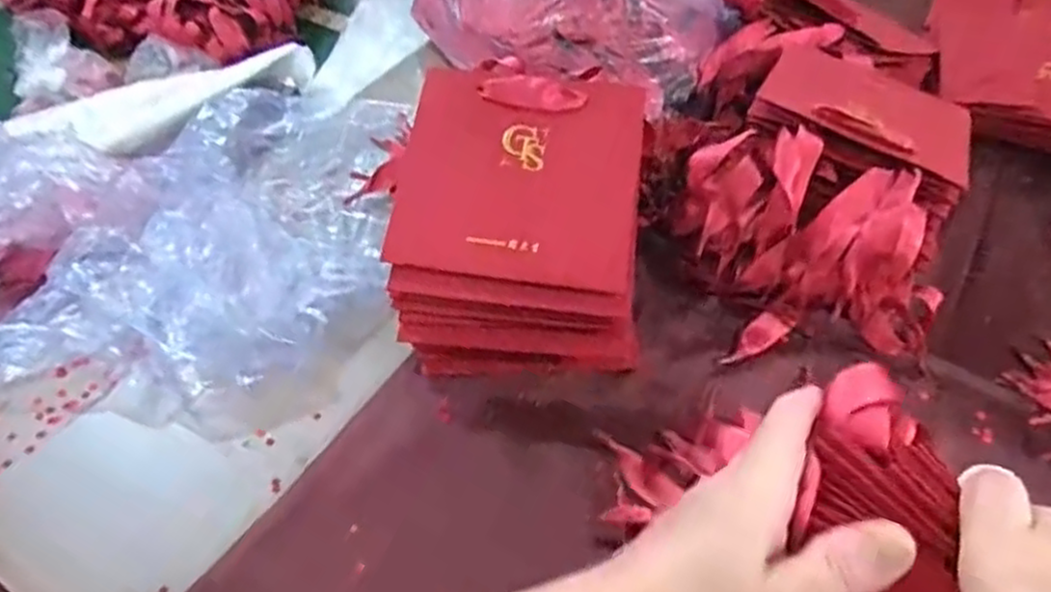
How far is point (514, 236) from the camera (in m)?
0.41
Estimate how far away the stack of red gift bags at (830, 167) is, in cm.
51.6
